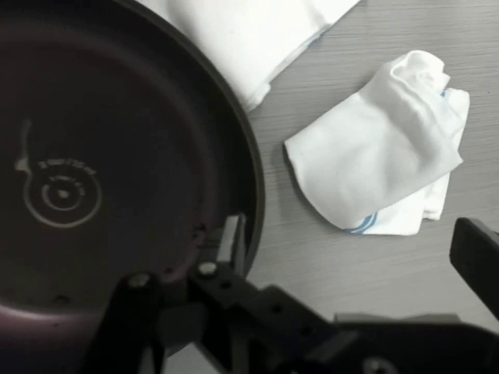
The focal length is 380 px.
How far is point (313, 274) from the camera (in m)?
0.400
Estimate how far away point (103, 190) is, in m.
0.321
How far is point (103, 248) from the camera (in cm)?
33.1
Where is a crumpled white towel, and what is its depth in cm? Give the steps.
Position in the image: (373, 151)
Edges: (318, 213), (469, 97)
Apparent size = √((469 − 318)² + (213 − 97)²) = 190 px
Real size ≈ 18.8 cm
Distance = focal length × real size ÷ apparent size = 380 × 18.8 ÷ 190 = 37.6 cm
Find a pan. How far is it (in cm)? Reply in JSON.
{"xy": [97, 115], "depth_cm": 29.7}
